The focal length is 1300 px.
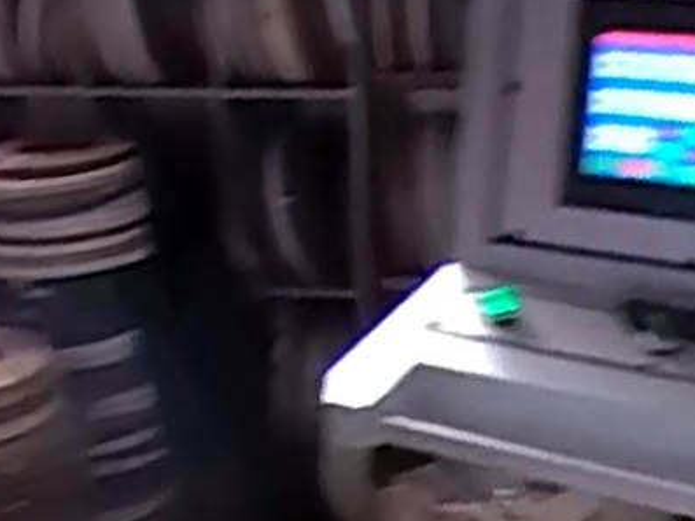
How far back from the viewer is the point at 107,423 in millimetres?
2928

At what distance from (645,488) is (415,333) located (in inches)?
11.48

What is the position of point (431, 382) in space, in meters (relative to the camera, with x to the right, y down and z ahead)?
(0.072, 0.104, 1.113)

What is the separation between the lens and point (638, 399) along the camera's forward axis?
3.453 feet

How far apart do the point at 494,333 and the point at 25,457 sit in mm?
1829

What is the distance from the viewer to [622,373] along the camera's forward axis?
1066 mm

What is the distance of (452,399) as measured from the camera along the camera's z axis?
110.8cm

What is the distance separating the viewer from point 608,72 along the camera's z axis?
3.866 feet

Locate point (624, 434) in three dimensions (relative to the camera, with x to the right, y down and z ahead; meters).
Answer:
(0.226, 0.142, 1.056)

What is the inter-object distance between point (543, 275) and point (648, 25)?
253mm

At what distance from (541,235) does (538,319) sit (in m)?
0.112

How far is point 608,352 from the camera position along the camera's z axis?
108.1 centimetres

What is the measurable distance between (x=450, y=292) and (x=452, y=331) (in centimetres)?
3.6

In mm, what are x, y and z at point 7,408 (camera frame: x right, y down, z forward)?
(-700, 305, 2739)

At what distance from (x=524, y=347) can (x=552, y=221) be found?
0.510ft

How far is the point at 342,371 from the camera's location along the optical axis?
1144 millimetres

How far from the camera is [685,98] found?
114.3 cm

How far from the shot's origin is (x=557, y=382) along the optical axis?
1.085 metres
